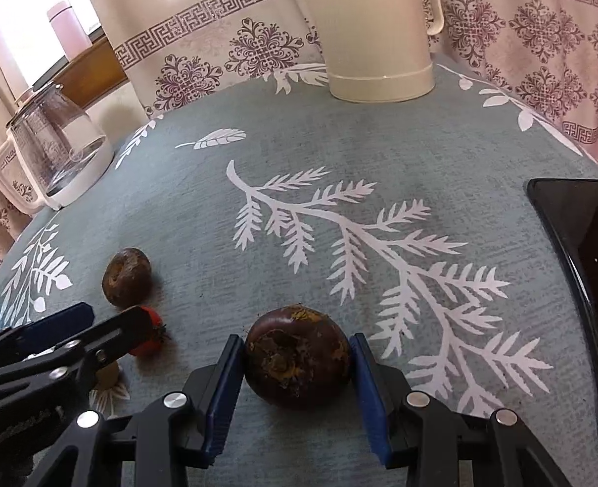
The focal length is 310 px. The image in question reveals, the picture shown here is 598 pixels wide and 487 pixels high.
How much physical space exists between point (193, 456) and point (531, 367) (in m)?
0.130

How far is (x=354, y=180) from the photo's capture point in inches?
7.96

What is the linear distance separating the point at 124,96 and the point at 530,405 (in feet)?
2.471

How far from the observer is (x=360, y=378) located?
3.77 inches

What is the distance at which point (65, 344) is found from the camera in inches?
3.67

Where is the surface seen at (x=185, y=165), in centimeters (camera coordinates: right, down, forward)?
(-11.8, -8.2, 29.5)

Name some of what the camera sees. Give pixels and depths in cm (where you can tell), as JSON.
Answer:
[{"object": "worktop", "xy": [398, 145], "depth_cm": 21.9}, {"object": "dark water chestnut", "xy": [297, 356]}]

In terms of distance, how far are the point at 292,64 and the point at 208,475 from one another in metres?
0.571

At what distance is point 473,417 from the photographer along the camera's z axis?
0.223 feet

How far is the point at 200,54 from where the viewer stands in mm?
467

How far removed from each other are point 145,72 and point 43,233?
1.078 feet

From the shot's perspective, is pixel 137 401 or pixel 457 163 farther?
pixel 457 163

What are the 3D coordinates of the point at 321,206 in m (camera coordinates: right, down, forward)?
(0.014, -0.024, 0.193)

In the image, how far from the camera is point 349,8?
22.5 cm

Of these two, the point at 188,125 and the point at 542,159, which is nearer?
the point at 542,159

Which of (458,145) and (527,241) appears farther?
(458,145)

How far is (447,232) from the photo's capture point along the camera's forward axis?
0.503 ft

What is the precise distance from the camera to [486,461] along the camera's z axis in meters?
0.052
